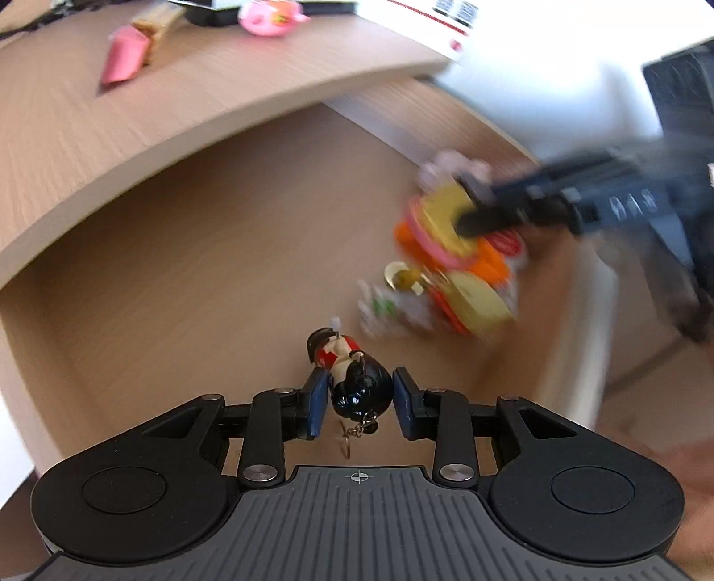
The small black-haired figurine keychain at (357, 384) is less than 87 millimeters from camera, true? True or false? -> false
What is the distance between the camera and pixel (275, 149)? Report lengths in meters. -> The depth is 0.288 meters.
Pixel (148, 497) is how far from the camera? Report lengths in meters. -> Approximately 0.045 meters.
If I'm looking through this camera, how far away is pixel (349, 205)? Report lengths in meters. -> Close to 0.277 meters.
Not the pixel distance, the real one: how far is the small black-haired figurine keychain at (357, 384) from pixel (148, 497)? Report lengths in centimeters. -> approx 9.3 centimeters
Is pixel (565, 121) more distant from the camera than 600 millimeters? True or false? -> false
